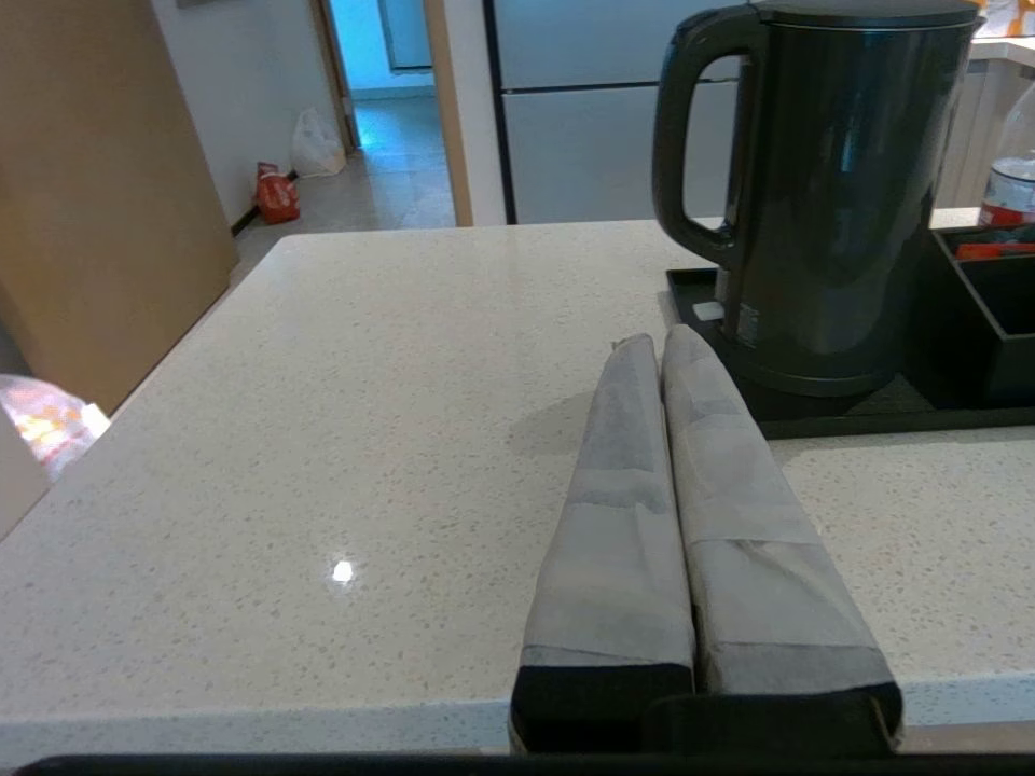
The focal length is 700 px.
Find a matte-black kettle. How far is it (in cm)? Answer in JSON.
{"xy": [854, 63], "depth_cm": 38.6}
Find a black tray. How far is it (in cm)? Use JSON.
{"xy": [921, 402], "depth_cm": 50.0}
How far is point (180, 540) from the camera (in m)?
0.41
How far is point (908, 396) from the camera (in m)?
0.51
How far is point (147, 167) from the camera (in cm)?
238.4
